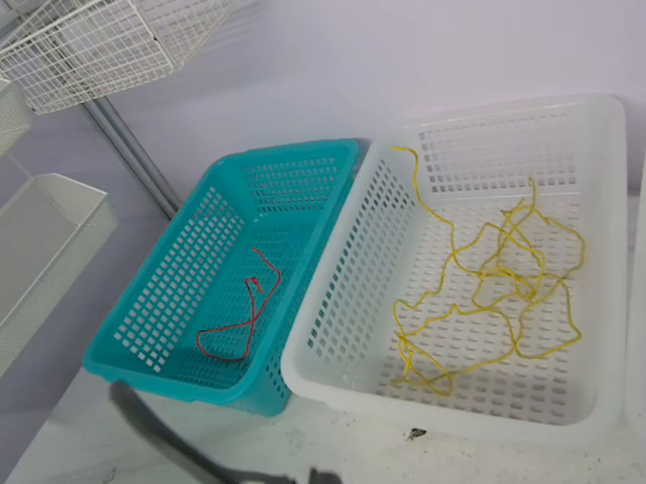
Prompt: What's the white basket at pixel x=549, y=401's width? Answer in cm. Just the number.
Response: 26.2

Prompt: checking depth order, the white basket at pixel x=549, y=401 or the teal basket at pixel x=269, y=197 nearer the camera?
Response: white basket

